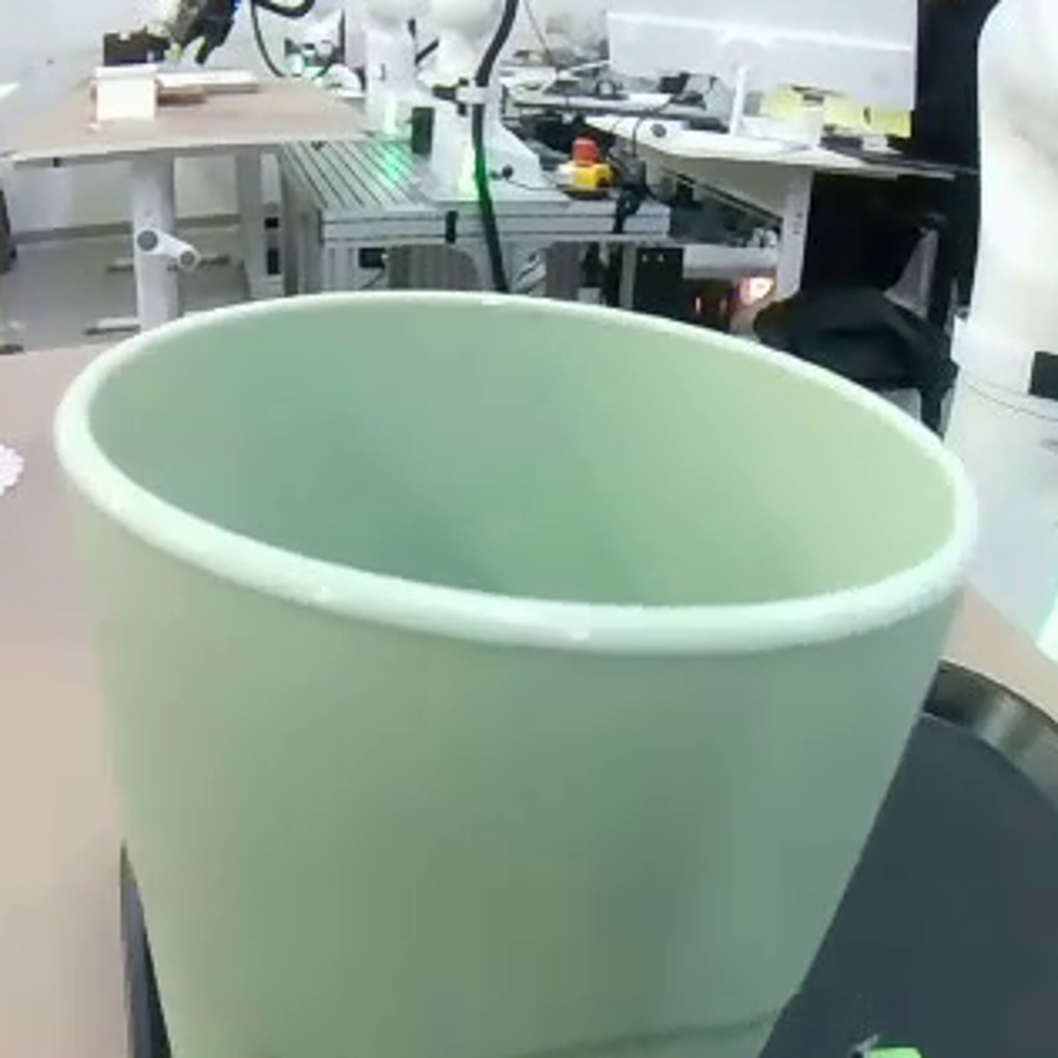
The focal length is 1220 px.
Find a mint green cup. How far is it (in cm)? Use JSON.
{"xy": [523, 621], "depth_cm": 7.8}
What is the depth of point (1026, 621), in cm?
65.1
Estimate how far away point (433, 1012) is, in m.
0.099
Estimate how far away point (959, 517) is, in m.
0.096
